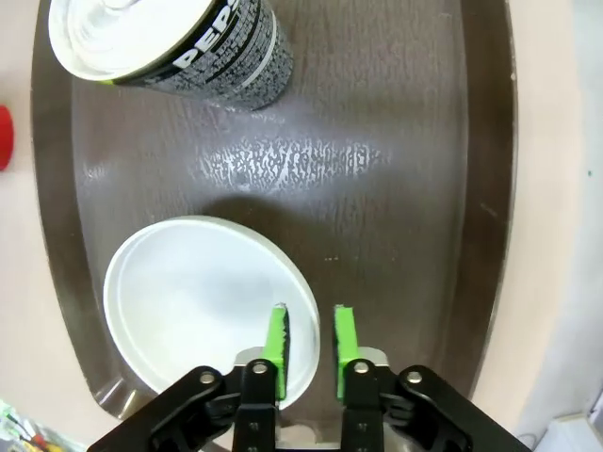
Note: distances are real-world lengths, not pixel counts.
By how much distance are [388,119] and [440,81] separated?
3.7 cm

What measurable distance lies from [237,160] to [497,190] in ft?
0.463

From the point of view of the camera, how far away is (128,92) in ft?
0.593

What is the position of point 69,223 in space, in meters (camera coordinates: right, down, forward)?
(-0.164, -0.007, 0.202)

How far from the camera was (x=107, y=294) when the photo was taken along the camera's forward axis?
0.502 ft

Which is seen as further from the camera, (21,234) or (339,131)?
(21,234)

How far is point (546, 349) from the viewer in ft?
0.660

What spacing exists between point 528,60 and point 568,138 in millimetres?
55

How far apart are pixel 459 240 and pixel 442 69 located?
0.097 meters

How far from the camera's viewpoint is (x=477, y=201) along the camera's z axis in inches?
6.73

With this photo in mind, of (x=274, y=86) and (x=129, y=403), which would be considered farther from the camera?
(x=129, y=403)

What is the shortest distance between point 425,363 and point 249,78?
0.199 m

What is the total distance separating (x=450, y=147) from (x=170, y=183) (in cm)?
16.2

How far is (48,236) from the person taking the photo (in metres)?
0.189

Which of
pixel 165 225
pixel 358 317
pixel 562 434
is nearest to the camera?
pixel 165 225

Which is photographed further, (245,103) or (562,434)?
(562,434)

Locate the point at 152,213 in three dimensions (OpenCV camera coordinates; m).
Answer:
(-0.094, -0.012, 0.200)

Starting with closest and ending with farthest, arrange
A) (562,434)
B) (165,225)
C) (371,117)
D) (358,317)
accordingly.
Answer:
(165,225) → (371,117) → (358,317) → (562,434)

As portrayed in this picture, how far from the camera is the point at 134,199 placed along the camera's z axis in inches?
7.82

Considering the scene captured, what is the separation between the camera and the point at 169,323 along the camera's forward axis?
171 millimetres

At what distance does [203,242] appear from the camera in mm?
155

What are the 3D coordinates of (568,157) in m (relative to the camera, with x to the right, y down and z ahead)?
(0.167, -0.047, 0.165)

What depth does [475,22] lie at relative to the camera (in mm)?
143
